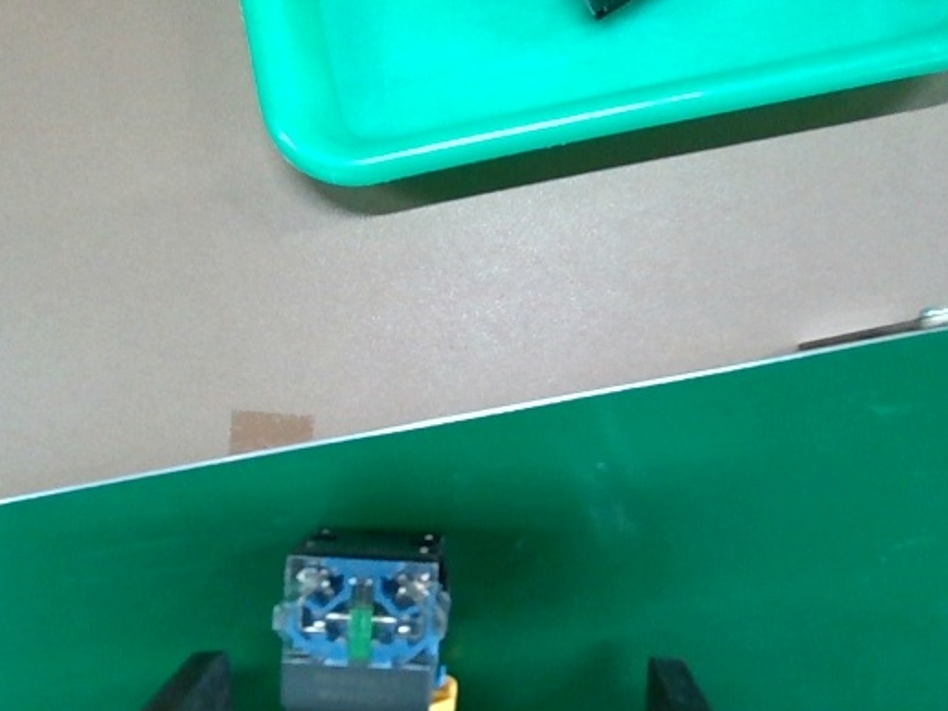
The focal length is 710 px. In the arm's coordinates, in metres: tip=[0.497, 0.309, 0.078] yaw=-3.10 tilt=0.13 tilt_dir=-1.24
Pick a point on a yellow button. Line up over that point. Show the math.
Yellow button: pixel (362, 662)
Going straight down, the gripper lands at: (444, 675)
Gap right in the image ≈ -0.016 m
Gap up in the image ≈ 0.008 m
Image right, in the arm's axes = (cos(yaw), sin(yaw)) = (cos(-3.10), sin(-3.10)) = (-0.999, -0.042)
Image up, in the arm's axes = (-sin(yaw), cos(yaw)) = (0.042, -0.999)
Move = gap right · image right + gap up · image up = -0.016 · (-0.999, -0.042) + 0.008 · (0.042, -0.999) = (0.016, -0.007) m
Goal = tip + move = (0.497, 0.309) + (0.016, -0.007) = (0.513, 0.302) m
Length of the move = √(0.016² + (-0.007)²) = 0.017 m
Lined up before the move (within 0.02 m)? 0.017 < 0.02, so yes
